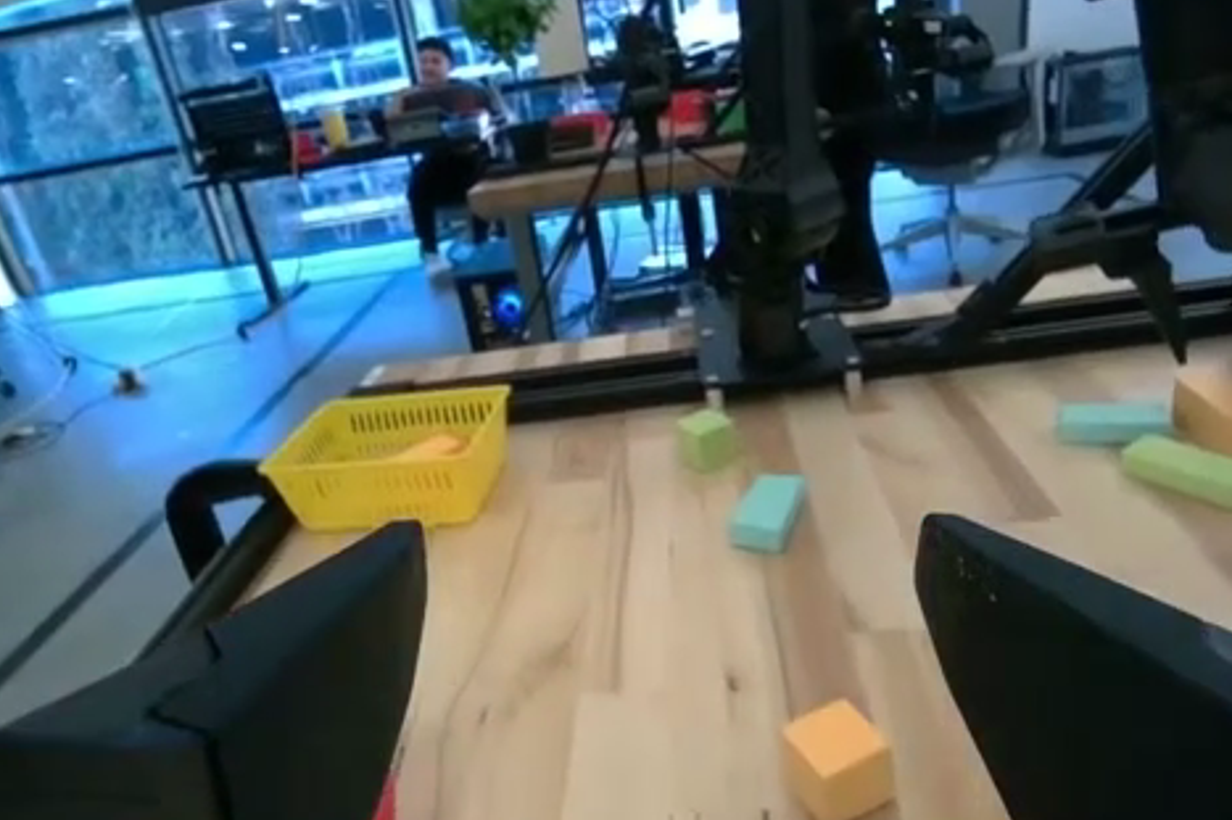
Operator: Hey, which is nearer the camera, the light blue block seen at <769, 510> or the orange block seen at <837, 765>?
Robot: orange block
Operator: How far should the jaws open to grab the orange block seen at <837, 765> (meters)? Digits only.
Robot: 0.042
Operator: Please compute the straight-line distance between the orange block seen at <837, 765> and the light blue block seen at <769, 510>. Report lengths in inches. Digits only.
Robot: 8.1
